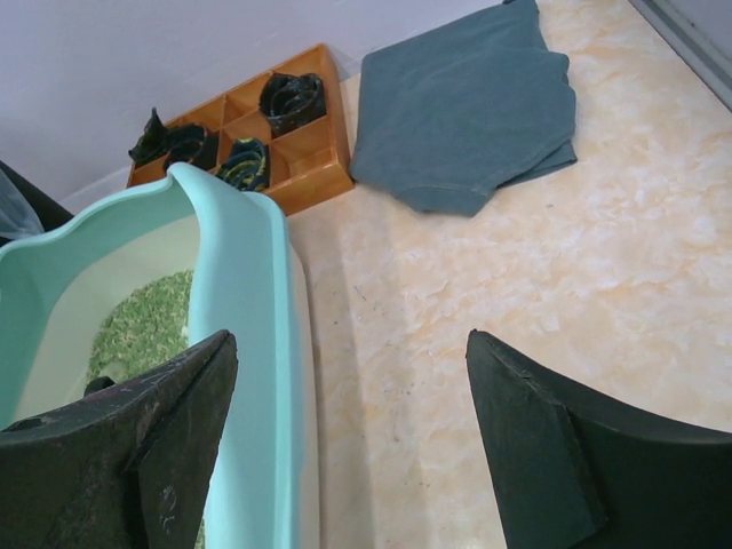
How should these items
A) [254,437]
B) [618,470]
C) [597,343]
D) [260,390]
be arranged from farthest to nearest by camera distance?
[597,343] → [260,390] → [254,437] → [618,470]

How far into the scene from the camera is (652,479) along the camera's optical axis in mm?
57

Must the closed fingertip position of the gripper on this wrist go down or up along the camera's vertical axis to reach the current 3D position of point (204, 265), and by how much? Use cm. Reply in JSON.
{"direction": "up", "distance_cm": 2.9}

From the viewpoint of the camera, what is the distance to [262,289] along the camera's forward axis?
361mm

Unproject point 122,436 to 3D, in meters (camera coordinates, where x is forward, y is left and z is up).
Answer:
(0.077, 0.042, -0.027)

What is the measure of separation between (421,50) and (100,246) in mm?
472

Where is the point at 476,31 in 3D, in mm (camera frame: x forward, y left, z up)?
(566, -141, 314)

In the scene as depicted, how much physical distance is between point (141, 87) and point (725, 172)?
2.434ft

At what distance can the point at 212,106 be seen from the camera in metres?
0.70

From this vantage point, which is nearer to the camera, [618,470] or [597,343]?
[618,470]

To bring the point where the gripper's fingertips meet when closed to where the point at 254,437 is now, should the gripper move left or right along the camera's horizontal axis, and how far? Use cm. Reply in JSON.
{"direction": "left", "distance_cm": 6.8}

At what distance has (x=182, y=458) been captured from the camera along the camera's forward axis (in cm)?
10.3

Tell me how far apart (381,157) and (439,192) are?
92 mm

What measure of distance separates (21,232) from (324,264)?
0.32m

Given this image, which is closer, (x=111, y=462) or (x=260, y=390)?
(x=111, y=462)

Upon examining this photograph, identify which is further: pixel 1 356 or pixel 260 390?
pixel 1 356

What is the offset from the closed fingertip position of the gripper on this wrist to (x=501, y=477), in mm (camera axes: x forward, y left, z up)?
(-35, -38, -31)

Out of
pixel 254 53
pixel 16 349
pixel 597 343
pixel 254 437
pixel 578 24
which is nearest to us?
pixel 254 437

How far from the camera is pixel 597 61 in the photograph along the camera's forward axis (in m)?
0.48

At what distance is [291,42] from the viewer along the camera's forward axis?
64.7 centimetres

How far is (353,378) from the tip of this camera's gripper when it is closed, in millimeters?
267

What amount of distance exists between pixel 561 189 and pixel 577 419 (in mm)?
388

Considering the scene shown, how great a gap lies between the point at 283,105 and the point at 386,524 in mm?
487

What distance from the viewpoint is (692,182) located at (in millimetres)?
374

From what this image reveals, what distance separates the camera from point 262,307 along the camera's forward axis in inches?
13.86

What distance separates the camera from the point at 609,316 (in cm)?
34.8

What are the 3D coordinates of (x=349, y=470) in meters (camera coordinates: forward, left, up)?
(0.368, 0.014, -0.159)
